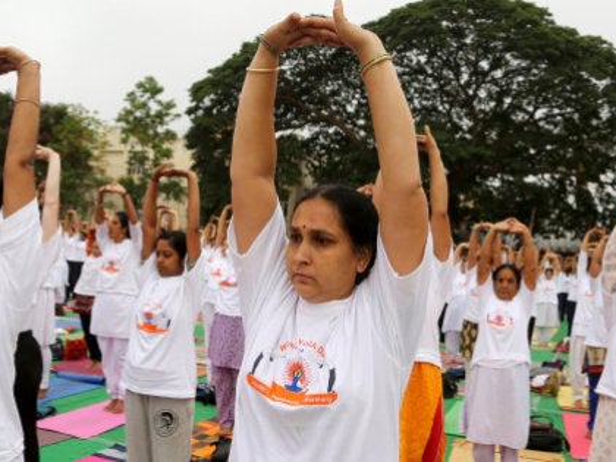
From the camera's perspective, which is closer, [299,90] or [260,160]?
[260,160]

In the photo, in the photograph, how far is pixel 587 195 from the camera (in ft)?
79.8

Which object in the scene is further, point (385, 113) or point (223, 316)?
point (223, 316)

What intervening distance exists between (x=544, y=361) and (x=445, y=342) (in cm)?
231

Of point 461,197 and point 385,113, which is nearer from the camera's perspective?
point 385,113

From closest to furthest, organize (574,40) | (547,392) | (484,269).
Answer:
(484,269)
(547,392)
(574,40)

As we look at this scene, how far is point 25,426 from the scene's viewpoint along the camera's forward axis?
3702 millimetres

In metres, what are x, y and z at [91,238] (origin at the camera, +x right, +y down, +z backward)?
(-3.50, 0.12, -10.10)

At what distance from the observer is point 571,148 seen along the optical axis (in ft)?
77.1

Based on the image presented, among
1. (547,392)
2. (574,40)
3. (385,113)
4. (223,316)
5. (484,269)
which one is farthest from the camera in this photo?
(574,40)

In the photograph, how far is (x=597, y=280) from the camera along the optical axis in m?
6.58

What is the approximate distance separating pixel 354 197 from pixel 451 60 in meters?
23.3

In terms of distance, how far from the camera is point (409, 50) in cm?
2370

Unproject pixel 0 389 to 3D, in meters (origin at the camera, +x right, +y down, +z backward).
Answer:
(-1.19, 0.61, -2.42)

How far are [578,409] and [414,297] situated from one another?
7281mm

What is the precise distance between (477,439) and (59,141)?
109 ft

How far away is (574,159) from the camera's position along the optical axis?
23.7 metres

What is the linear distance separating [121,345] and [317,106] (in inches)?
753

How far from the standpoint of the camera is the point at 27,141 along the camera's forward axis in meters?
2.53

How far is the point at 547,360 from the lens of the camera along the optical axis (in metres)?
11.6

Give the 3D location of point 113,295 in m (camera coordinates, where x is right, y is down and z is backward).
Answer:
(-2.29, 0.76, -7.36)

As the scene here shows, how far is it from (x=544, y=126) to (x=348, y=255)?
24049mm

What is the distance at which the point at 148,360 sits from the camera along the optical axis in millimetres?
4315
